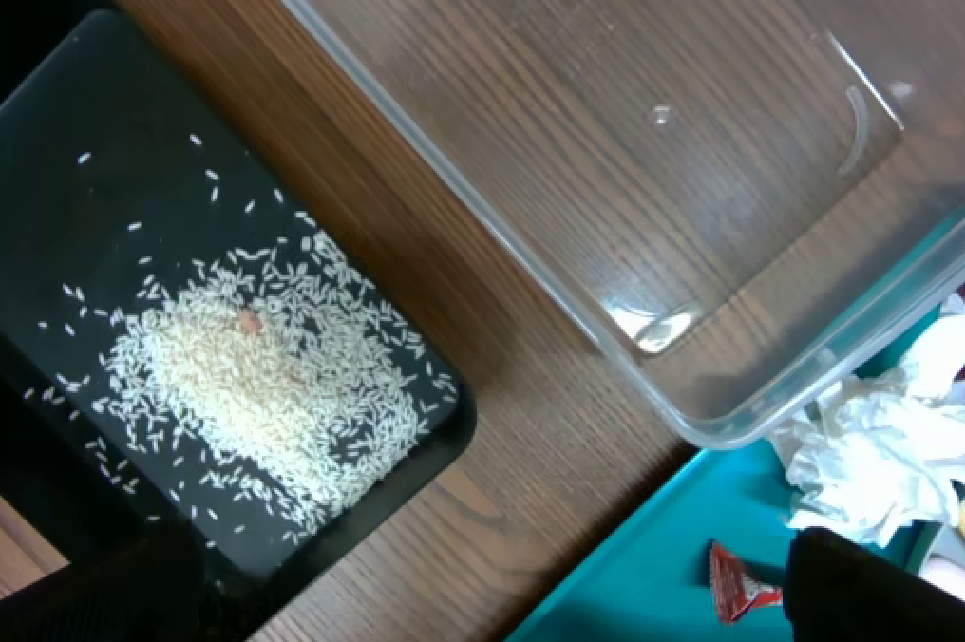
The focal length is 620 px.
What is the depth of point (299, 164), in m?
0.29
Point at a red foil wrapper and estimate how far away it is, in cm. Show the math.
Location: (745, 595)
Edges: (716, 615), (748, 571)
Apparent size = √((748 − 716)² + (615 − 571)²) = 54 px
Actual size ≈ 2.5 cm
Distance from the camera = focal length × actual size ÷ apparent size = 620 × 2.5 ÷ 54 = 28.7 cm
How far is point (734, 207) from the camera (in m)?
0.29
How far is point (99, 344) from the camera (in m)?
0.30
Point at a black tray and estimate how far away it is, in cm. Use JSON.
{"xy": [10, 228], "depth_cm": 29.0}
